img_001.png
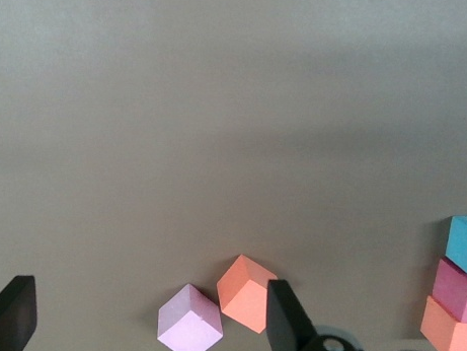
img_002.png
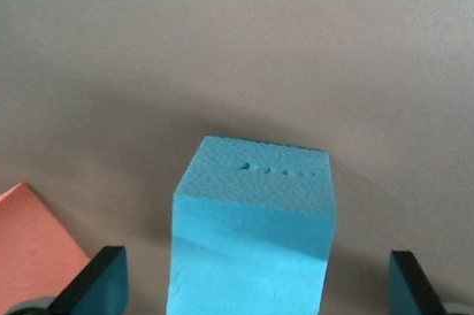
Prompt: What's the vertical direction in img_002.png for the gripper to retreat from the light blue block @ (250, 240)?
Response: down

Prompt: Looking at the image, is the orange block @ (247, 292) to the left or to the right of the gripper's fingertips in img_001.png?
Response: right

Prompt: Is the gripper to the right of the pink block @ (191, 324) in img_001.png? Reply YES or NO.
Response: NO

